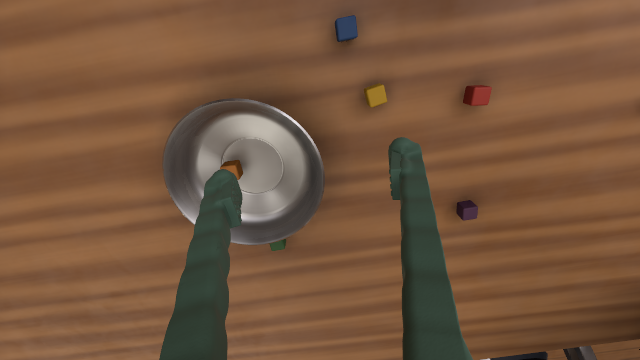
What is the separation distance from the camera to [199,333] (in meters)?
0.068

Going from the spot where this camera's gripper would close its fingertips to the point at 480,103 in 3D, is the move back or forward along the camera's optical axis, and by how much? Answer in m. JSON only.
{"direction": "forward", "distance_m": 0.091}

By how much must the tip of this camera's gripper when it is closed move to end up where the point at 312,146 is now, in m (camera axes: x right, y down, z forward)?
(-0.003, -0.025, 0.078)

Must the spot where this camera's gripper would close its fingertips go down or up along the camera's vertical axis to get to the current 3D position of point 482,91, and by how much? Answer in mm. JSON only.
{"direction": "up", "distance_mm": 80}

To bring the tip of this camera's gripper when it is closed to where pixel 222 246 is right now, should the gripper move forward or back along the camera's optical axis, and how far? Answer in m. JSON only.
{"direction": "back", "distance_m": 0.067}

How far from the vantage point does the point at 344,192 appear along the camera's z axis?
32.4cm

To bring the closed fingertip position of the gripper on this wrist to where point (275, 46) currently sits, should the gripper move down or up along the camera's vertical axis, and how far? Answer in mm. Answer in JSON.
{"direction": "up", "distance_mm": 122}

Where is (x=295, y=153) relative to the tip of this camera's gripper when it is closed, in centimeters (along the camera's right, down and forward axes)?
(-2.2, -2.2, 11.4)

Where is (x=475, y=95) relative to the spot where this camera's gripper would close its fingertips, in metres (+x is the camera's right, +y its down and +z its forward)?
(0.158, -0.077, 0.087)

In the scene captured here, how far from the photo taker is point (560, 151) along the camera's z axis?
1.006 feet

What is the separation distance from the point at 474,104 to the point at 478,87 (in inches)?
0.63

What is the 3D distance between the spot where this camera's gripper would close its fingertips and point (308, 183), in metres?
0.123

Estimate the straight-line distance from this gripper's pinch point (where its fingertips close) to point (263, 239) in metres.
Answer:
0.157

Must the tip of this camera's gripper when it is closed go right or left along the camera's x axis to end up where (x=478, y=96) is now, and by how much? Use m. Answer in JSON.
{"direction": "right", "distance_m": 0.161}

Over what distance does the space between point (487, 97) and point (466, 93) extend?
0.020 meters

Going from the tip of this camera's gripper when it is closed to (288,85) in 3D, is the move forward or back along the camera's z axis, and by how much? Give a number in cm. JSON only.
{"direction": "forward", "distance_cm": 9.7}

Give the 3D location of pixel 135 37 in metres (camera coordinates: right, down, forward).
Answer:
(-0.174, -0.134, 0.250)

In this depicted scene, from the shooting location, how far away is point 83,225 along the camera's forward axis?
0.337 metres

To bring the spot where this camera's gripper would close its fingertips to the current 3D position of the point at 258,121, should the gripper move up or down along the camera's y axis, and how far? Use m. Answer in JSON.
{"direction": "up", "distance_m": 0.054}
